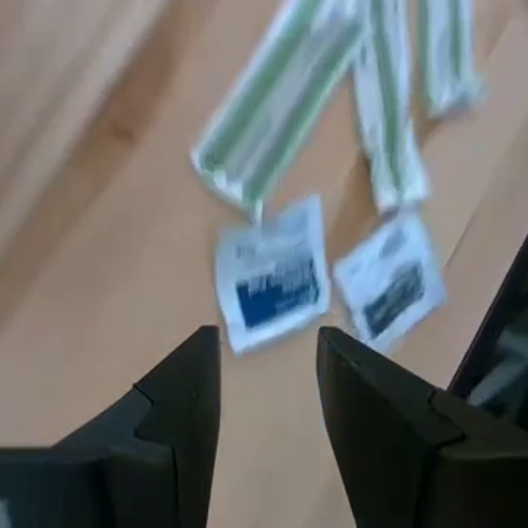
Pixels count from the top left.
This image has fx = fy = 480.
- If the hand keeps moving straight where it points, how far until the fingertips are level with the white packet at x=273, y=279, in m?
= 0.086
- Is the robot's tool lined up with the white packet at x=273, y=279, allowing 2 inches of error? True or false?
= True
